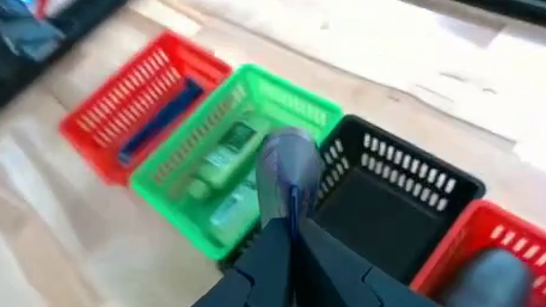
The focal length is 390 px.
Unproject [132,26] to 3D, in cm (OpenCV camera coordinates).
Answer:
(-19.6, -17.6, 54.4)

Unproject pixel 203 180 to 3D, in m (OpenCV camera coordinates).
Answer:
(-0.062, 0.025, 0.347)

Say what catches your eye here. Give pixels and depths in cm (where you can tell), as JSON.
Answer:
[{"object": "grey oval bottle", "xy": [284, 166]}, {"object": "black mesh basket", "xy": [388, 200]}, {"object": "red basket", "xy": [126, 97], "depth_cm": 41.7}]

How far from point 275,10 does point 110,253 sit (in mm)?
338

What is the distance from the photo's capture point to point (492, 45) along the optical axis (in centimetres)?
38.2

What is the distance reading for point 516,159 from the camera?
1.044 feet

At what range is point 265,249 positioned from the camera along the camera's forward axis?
83 millimetres

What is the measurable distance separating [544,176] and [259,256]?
31.2cm

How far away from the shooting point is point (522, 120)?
0.335 metres

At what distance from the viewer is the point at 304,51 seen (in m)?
0.437

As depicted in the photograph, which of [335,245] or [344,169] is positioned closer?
[335,245]

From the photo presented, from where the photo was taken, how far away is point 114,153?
0.408 metres

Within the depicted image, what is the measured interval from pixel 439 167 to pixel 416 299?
9.02 inches

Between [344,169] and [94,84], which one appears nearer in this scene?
[344,169]

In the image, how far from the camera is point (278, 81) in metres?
0.343

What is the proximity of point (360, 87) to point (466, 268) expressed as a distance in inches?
8.00

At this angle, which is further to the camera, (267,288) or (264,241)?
(264,241)

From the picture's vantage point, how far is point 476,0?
1.347 feet
